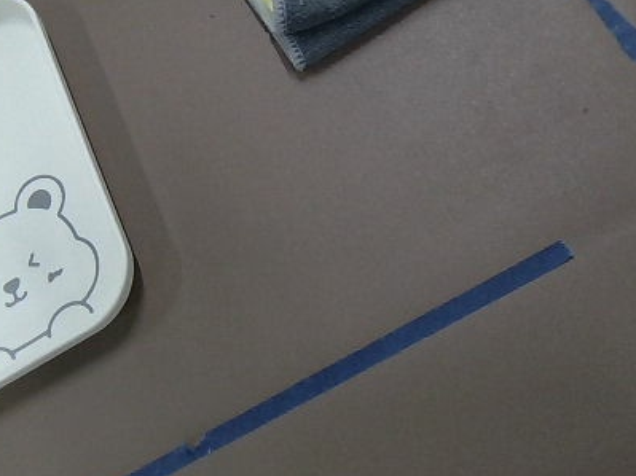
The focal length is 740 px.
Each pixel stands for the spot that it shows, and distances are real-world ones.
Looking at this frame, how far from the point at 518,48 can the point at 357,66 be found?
78mm

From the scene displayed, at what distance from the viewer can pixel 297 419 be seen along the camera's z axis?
33.2 centimetres

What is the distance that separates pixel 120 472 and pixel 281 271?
0.12 m

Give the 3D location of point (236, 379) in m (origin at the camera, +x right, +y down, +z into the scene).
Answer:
(-0.038, 0.067, 0.347)

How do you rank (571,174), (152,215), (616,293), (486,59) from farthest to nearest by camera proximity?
1. (152,215)
2. (486,59)
3. (571,174)
4. (616,293)

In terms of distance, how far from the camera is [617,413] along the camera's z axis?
0.29m

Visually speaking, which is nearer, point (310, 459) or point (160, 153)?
point (310, 459)

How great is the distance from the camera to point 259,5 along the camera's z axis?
0.40 meters

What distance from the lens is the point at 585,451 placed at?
0.29 meters

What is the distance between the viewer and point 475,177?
340mm

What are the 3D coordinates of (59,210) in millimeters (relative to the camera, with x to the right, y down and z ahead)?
(-139, -14, 404)

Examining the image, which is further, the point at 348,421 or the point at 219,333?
the point at 219,333

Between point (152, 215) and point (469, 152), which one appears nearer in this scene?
point (469, 152)

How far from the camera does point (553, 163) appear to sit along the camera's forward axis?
330 mm

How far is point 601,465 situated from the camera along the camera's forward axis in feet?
0.95

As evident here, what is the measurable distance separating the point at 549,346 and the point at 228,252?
0.16 m

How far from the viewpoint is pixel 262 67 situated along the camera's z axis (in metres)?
0.39

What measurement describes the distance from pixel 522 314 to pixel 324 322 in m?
0.09

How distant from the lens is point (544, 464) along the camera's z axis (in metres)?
0.29

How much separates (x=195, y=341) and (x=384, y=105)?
14.8cm

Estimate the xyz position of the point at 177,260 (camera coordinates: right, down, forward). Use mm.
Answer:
(-71, 11, 375)

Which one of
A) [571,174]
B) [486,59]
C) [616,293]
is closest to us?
[616,293]

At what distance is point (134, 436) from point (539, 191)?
0.731ft
